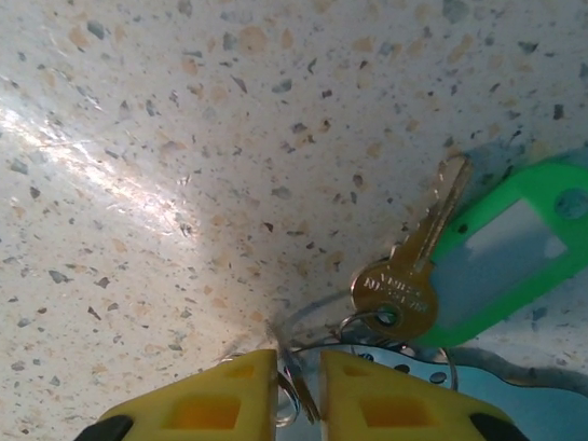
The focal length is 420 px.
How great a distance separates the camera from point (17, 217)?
86 millimetres

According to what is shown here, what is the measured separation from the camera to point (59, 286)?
9.5 centimetres

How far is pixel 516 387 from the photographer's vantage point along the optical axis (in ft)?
0.349

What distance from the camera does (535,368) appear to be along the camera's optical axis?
0.108 metres

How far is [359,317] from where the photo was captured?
95mm

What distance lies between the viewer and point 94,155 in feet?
0.260

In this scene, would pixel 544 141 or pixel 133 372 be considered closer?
pixel 544 141

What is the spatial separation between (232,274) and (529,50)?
0.071 metres

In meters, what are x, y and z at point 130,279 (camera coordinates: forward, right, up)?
(0.094, -0.037, -0.013)

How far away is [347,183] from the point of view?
82mm

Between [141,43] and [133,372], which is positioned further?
[133,372]

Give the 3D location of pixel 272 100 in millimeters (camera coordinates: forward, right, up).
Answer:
(74, -4, 21)

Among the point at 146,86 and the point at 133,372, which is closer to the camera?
the point at 146,86

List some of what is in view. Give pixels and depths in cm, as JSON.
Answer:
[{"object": "green tag", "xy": [511, 258], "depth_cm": 8.4}]

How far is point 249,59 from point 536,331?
0.091 metres

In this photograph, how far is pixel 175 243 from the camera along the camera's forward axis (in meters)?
0.089

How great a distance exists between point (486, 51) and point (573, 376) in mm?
90

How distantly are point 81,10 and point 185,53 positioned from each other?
0.057 feet
